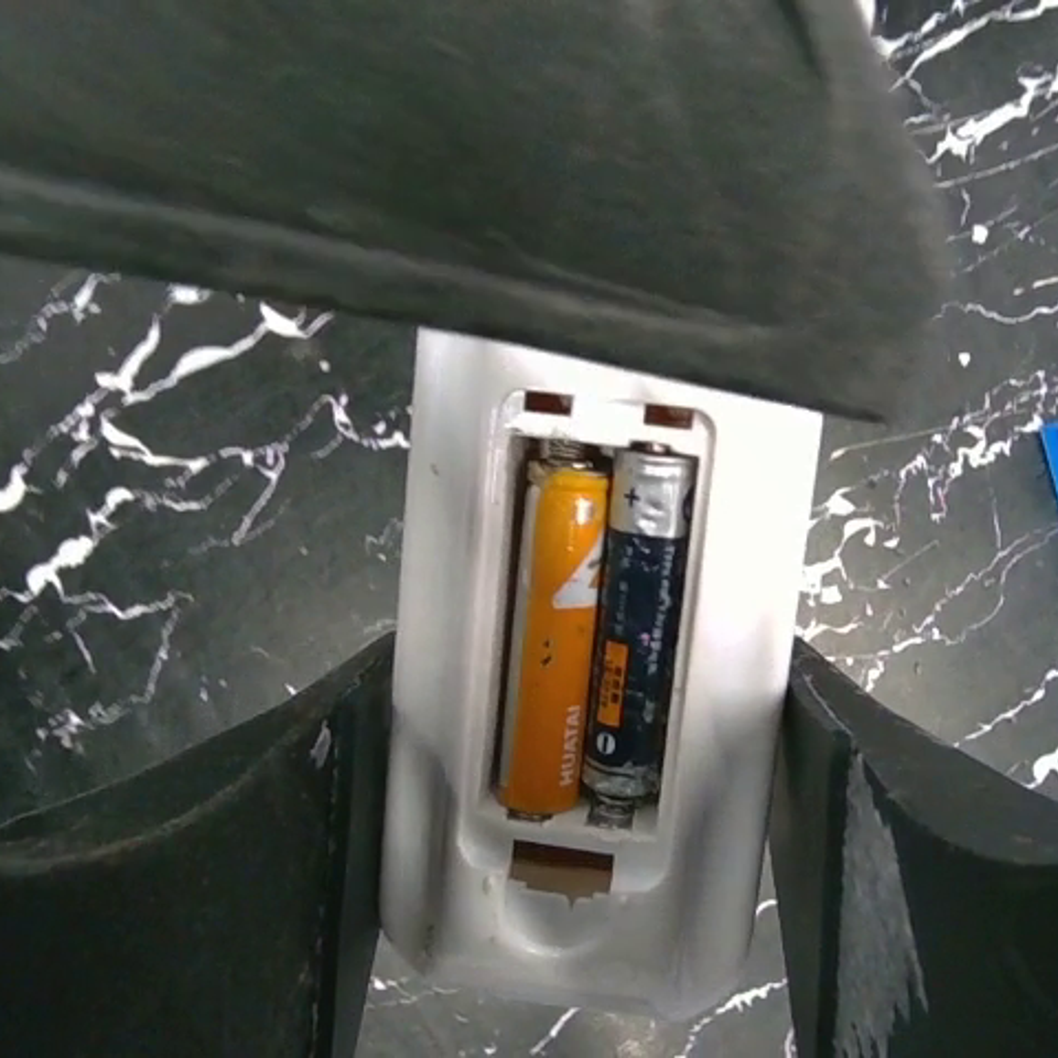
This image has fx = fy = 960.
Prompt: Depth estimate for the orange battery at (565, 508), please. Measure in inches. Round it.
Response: The depth is 4 in.

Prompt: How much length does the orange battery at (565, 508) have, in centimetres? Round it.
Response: around 5 cm

